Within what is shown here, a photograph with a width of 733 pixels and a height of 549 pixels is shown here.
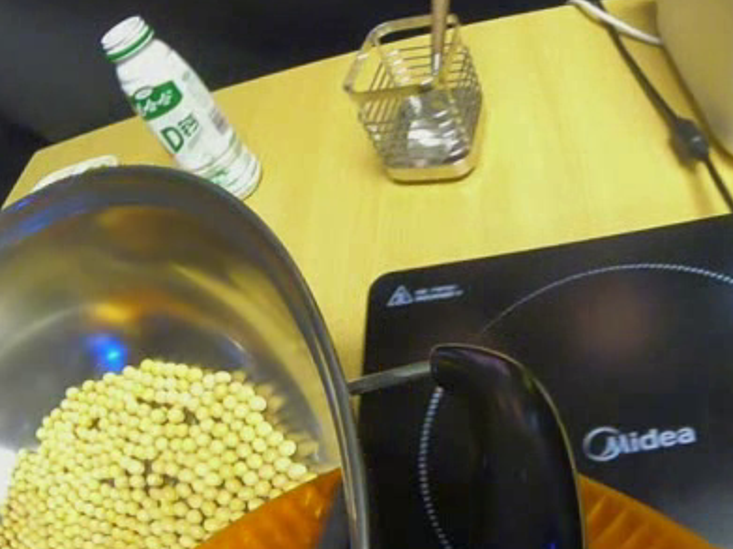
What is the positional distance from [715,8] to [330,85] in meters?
0.410

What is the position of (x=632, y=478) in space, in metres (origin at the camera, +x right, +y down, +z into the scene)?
(0.112, 0.105, 0.232)

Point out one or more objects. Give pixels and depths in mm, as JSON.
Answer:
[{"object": "black square induction cooktop", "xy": [720, 405], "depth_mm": 234}]

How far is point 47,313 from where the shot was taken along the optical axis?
250 mm

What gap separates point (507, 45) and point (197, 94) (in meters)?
0.306

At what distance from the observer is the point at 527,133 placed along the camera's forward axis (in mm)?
462

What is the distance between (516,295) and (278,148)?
0.345 metres

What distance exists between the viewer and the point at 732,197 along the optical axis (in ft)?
1.119

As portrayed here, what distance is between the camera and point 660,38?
0.466 metres

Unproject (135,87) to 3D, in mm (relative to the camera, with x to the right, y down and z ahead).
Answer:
(-190, -164, 439)

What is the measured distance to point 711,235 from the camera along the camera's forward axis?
0.285 m

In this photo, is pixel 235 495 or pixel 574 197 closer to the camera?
pixel 235 495

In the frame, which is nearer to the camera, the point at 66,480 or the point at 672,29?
the point at 66,480

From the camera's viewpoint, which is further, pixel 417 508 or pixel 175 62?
pixel 175 62

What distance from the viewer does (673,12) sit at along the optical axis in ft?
1.297

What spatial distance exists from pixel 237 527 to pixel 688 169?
394mm

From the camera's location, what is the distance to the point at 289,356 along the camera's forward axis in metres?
0.200

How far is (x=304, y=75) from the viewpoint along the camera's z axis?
2.132 feet
